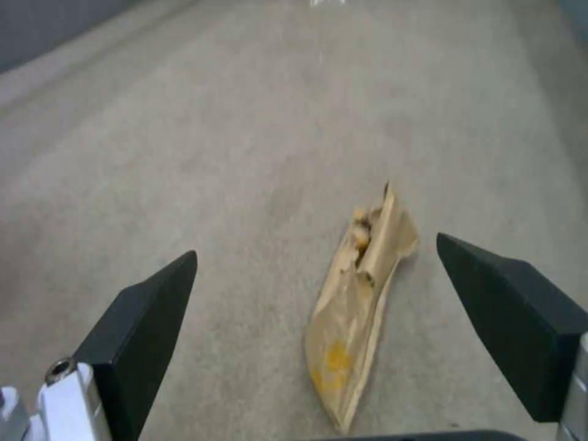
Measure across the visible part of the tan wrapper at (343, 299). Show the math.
Real span ≈ 6.2 cm
Edge pixels: (320, 291), (383, 314)
Span in the image = √((383 − 320)² + (314 − 291)²) = 67 px
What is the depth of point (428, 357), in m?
0.283
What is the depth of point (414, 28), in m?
0.812
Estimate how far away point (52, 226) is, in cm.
38.6
